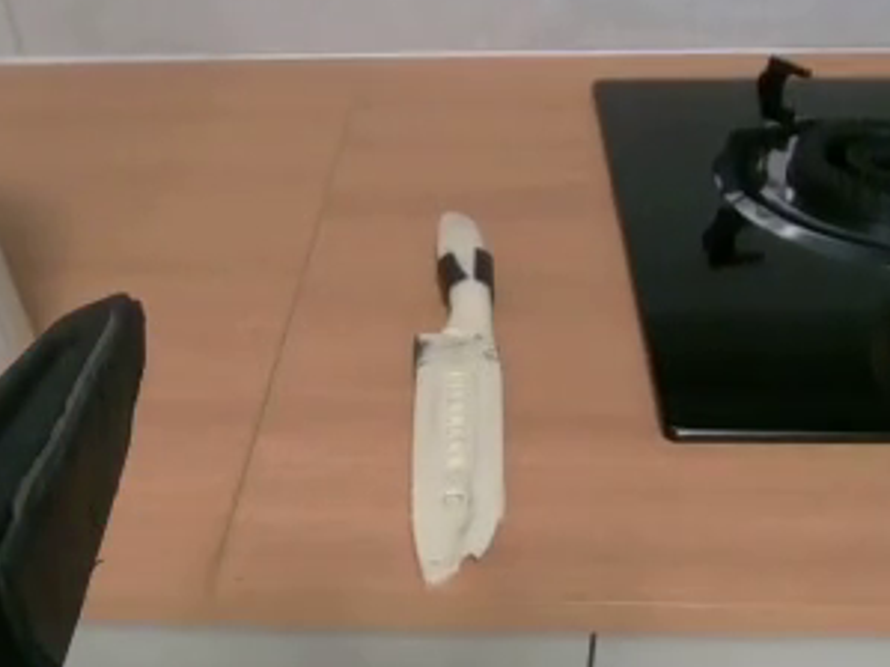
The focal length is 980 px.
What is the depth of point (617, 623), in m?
0.39
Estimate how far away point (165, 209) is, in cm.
63.2
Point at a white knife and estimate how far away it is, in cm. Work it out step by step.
Pixel: (456, 355)
Endpoints: (418, 397), (501, 397)
Size in the image = 501 − 418 = 83 px
True size ≈ 4.0 cm
Depth = focal length × true size / size in the image = 980 × 4.0 / 83 = 47.2 cm
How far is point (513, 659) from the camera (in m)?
0.46
